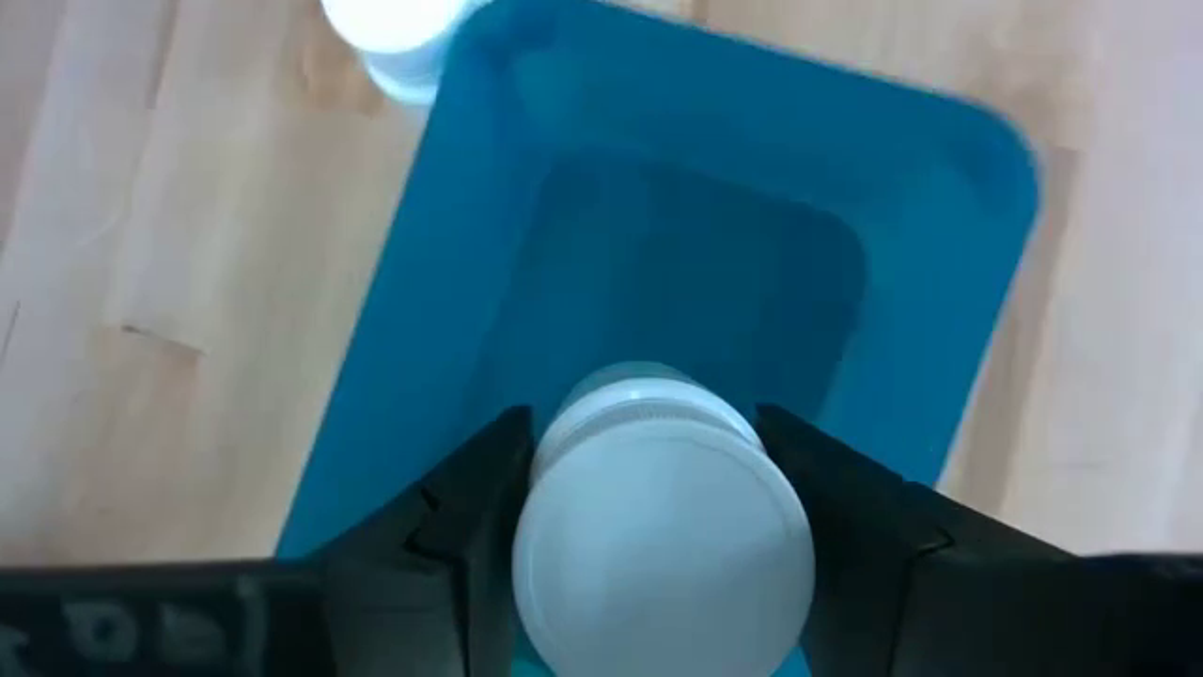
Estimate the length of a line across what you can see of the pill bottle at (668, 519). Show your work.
Physical span ≈ 3.4 cm
Opposite edges: (519, 519), (807, 519)
Apparent span = 807 - 519 = 288 px
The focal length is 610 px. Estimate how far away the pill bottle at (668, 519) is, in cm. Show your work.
Distance from the camera = focal length × physical span / apparent span = 610 × 3.4 / 288 = 7.2 cm
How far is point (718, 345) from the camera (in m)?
0.19
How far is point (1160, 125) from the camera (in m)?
0.18
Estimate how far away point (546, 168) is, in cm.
20.0
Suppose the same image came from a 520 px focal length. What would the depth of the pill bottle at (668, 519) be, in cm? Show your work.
Distance from the camera = focal length × physical span / apparent span = 520 × 3.4 / 288 = 6.1 cm
